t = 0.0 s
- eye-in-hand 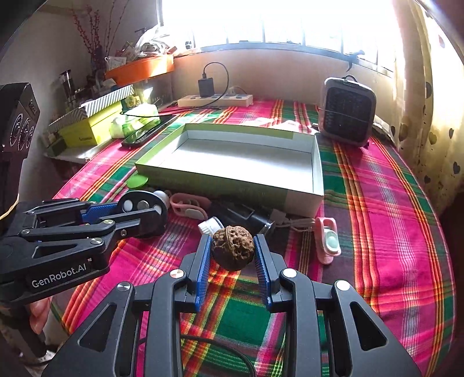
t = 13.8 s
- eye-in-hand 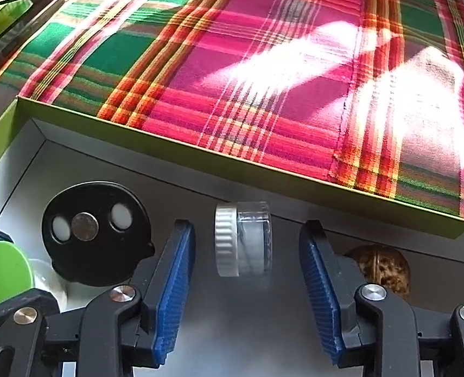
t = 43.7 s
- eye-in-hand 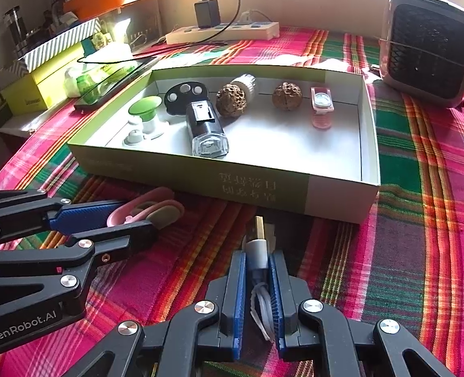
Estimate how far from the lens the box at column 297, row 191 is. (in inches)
approximately 5.2 inches
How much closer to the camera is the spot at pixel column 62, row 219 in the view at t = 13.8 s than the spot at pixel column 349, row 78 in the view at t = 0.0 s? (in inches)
5.6 inches
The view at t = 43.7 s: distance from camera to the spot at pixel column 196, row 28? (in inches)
approximately 19.3 inches
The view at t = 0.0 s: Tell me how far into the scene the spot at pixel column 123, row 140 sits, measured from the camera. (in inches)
approximately 15.7 inches
